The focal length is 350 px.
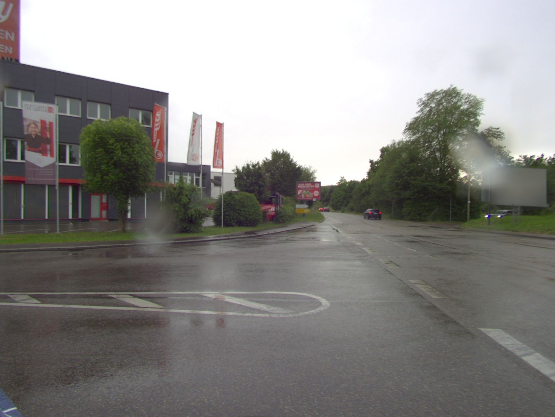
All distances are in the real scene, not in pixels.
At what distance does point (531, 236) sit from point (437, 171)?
76.8 feet

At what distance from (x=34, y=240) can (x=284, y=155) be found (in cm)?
4661

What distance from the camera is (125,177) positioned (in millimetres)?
17073

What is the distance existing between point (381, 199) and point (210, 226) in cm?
3569

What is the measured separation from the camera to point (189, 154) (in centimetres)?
2045

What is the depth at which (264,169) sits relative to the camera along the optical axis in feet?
97.7

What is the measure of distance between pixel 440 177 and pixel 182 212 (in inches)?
1291

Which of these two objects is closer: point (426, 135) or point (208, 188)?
point (426, 135)

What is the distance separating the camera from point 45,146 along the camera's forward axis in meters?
17.1

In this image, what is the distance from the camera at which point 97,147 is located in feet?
55.1

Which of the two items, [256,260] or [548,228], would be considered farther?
[548,228]

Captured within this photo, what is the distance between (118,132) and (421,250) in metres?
14.6

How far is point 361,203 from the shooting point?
74.2 metres

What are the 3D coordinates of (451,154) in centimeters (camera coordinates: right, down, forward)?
(2034, -614, 4188)

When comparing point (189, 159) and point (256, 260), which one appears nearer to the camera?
point (256, 260)

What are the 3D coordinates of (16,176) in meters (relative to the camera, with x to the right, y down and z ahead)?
(-20.38, -2.45, 25.78)

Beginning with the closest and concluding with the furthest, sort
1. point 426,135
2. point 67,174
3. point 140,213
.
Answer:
point 67,174
point 140,213
point 426,135

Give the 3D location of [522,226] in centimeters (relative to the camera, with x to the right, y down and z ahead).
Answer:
(1605, 117, 2385)

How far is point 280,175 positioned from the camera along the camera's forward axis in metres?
56.1

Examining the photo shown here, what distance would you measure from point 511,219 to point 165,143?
25899mm

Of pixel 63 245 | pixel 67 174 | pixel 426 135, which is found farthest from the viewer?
pixel 426 135

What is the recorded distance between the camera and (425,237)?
19071 millimetres

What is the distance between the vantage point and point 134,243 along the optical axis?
557 inches
